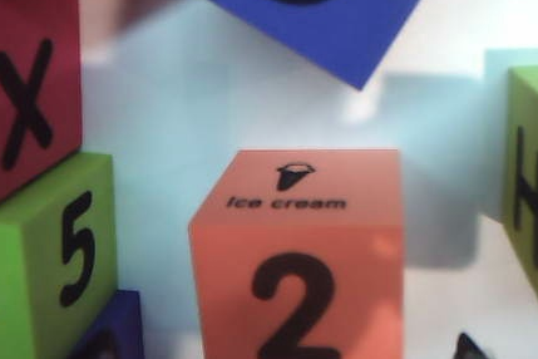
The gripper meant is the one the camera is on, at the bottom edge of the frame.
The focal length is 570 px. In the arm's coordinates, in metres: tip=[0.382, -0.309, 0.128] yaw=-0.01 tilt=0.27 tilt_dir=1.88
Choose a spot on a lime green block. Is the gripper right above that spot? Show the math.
Lime green block: at (21, 274)
Going straight down, the gripper lands at: (311, 254)
Gap right in the picture: about -0.070 m
Gap up in the picture: about -0.011 m
Picture right, in the arm's axes = (cos(yaw), sin(yaw)) = (cos(-0.01), sin(-0.01)) = (1.000, -0.010)
Picture up, in the arm's axes = (-sin(yaw), cos(yaw)) = (0.010, 1.000)
Move = gap right * picture right + gap up * picture up = -0.070 * (1.000, -0.010) + (-0.011) * (0.010, 1.000) = (-0.070, -0.010) m
New position = tip + move = (0.382, -0.309) + (-0.070, -0.010) = (0.312, -0.319) m
Distance to move = sqrt((-0.070)^2 + (-0.010)^2) = 0.071 m
Lined up (within 0.02 m)? 0.071 >= 0.02, so no
